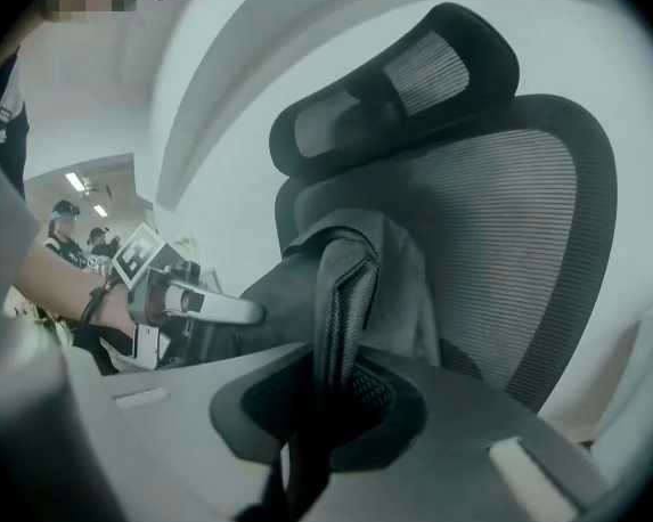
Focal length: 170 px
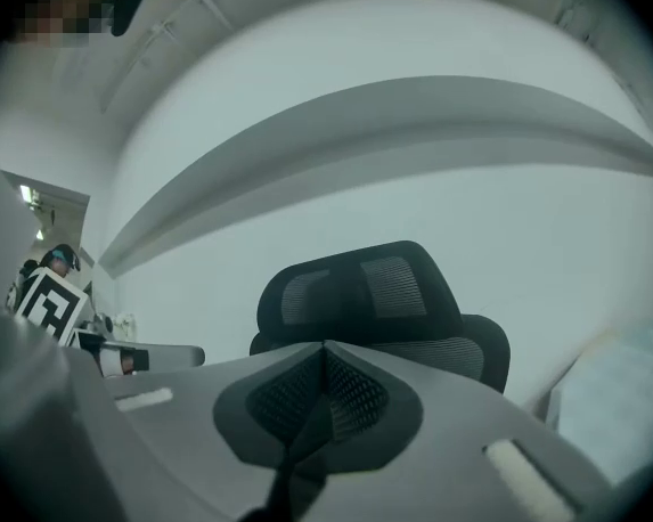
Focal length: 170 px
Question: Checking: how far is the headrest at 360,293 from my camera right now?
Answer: Along the camera's viewing axis, the headrest at 360,293 is 323 mm out.

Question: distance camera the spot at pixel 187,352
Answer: The depth at the spot at pixel 187,352 is 136 mm.

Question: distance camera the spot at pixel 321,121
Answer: Relative to the camera, the spot at pixel 321,121 sits at a depth of 356 mm.

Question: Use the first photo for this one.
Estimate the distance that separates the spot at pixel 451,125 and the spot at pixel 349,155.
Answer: A string stretched from the spot at pixel 451,125 to the spot at pixel 349,155 would measure 148 mm.

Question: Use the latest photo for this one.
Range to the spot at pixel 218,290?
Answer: The spot at pixel 218,290 appears at a camera distance of 513 mm.

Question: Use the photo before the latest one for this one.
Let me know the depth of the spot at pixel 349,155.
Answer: The camera sees the spot at pixel 349,155 at a depth of 245 mm.

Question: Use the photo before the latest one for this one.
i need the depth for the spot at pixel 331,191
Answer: The z-distance from the camera to the spot at pixel 331,191 is 289 mm.

